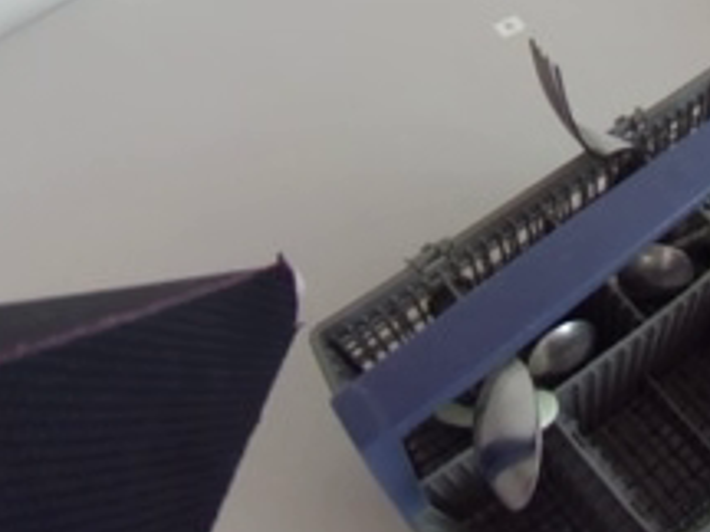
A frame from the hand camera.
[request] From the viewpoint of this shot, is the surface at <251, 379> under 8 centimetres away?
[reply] No
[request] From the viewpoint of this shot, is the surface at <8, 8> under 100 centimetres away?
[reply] Yes
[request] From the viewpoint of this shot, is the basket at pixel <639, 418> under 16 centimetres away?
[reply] No
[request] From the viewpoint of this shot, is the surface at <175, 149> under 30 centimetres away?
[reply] No
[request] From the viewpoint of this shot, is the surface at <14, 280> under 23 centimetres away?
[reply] No
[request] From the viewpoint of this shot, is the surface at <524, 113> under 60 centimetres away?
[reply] Yes
